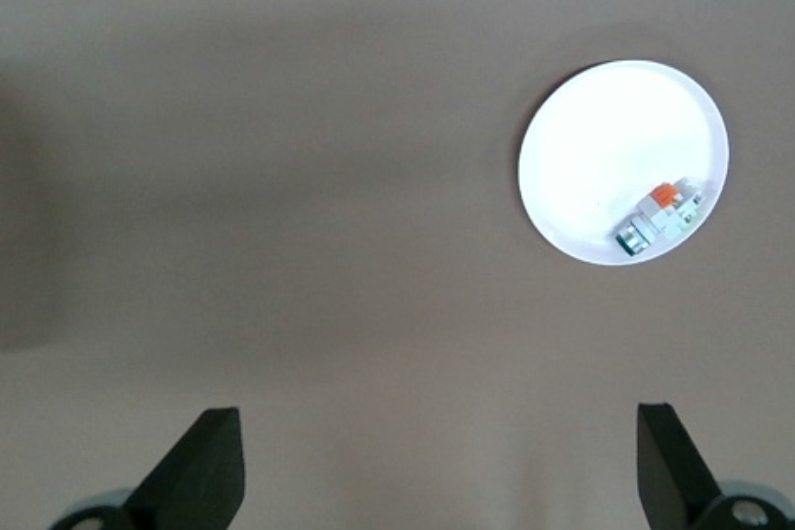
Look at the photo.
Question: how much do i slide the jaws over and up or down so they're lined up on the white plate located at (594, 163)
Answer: Right 0.112 metres, up 0.020 metres.

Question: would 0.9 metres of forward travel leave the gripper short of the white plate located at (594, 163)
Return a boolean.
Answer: False

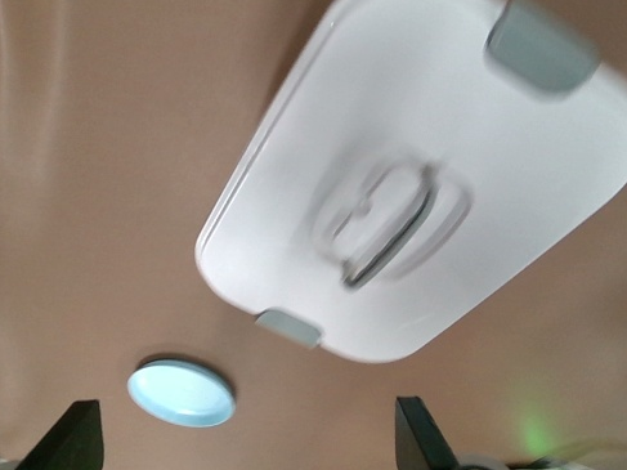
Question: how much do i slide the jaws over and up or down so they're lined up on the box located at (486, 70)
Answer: Right 0.138 metres, up 0.138 metres.

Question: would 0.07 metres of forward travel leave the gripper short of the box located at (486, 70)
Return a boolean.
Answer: True

